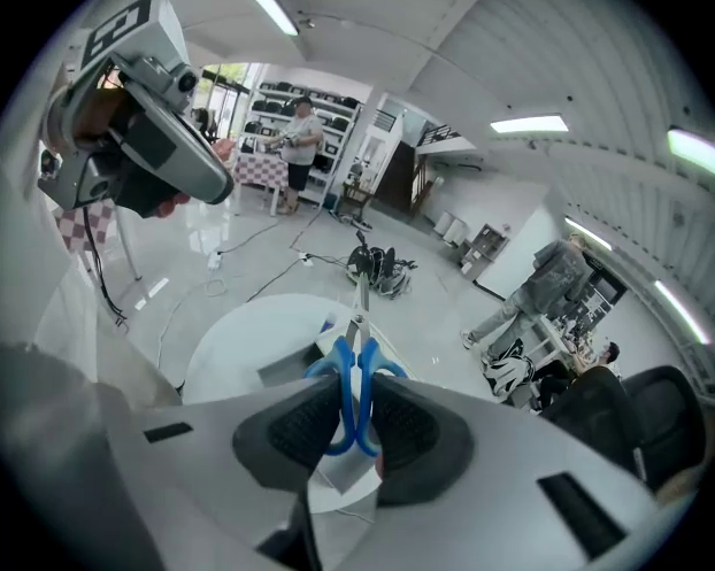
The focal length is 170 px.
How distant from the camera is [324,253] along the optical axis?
1.952 m

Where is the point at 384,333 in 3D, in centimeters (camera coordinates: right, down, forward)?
(22.2, 39.8, 139.2)

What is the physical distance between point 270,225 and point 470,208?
4578 mm

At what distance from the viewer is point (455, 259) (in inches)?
158.98

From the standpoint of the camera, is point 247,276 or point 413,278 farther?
point 413,278

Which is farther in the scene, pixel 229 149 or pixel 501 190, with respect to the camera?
pixel 501 190

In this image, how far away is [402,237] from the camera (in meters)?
3.749

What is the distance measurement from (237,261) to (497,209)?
15.867 ft

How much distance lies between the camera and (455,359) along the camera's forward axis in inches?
57.75

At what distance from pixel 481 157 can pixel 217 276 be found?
5.544 meters

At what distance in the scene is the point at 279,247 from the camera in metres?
1.708

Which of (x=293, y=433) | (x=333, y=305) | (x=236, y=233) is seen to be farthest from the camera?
(x=236, y=233)

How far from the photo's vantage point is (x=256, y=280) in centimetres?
127.4

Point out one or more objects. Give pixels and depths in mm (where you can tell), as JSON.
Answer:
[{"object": "table", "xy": [240, 338], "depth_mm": 326}, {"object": "blue handles", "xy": [347, 390]}]

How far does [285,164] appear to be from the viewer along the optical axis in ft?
5.774

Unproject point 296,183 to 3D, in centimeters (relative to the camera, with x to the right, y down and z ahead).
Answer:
(-79.8, -133.1, 201.2)

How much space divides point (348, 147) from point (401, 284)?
8.901 feet

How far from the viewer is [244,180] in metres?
1.652
